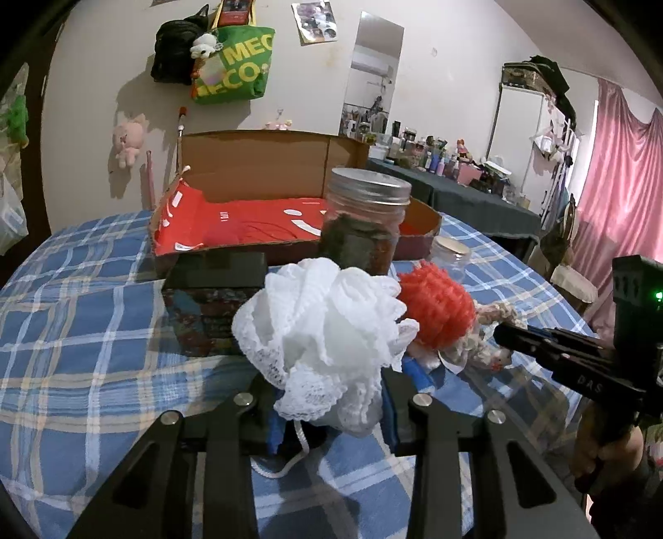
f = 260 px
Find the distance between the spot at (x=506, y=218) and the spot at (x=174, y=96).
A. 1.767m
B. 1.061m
A

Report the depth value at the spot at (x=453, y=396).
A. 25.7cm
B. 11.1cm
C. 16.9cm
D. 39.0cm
C

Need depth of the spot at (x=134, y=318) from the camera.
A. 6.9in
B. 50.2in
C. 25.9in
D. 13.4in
A

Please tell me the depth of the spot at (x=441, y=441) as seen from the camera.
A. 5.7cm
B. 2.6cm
A

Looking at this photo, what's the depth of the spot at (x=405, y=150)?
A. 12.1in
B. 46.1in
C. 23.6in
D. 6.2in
B

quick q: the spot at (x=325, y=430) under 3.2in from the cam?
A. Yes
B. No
B

